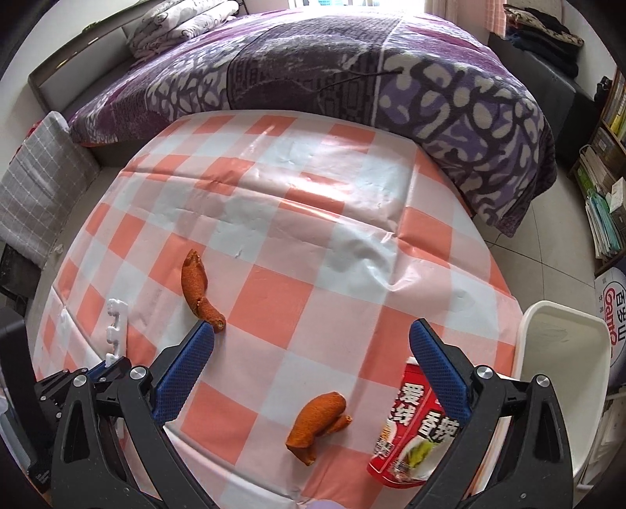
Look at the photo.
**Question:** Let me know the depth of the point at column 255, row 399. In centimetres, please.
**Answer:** around 15.7 cm

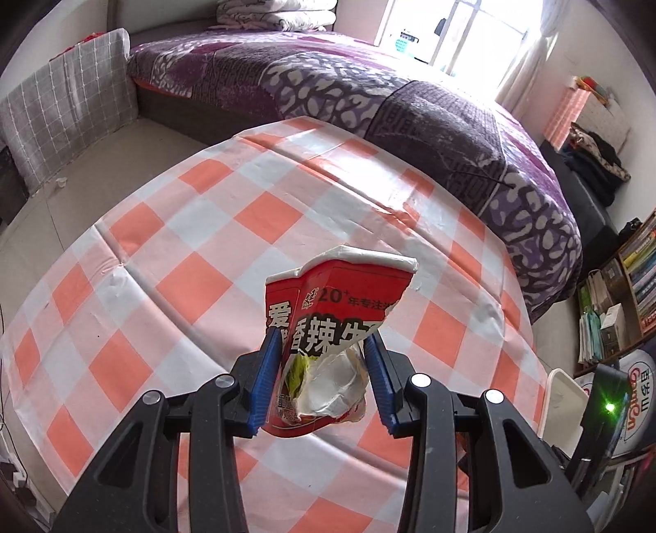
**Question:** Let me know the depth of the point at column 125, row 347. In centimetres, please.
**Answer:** around 16.8 cm

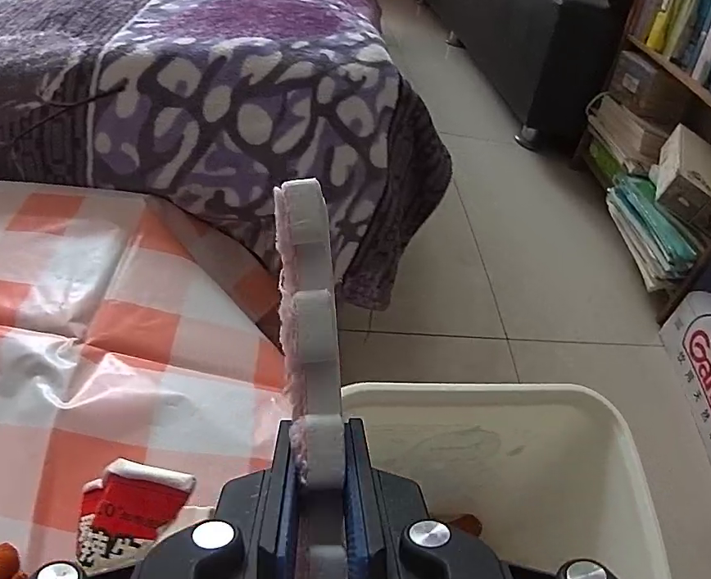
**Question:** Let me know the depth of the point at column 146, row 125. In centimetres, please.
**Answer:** around 40.8 cm

